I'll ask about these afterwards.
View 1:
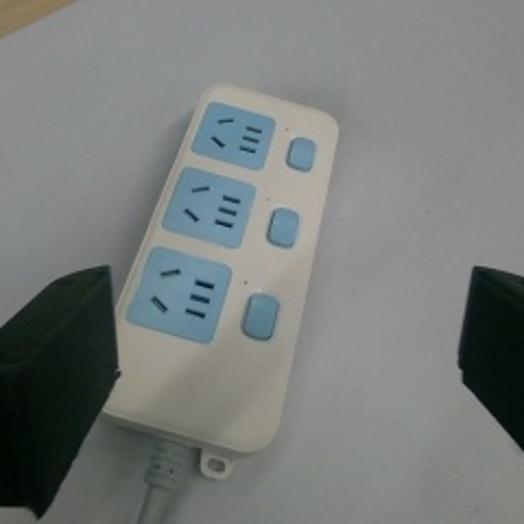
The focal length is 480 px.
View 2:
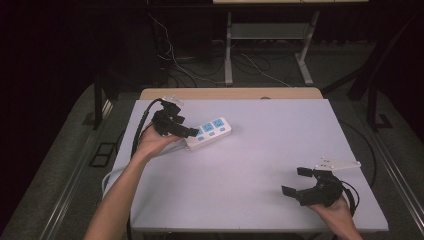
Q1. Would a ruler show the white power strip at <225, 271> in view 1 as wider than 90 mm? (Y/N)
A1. N

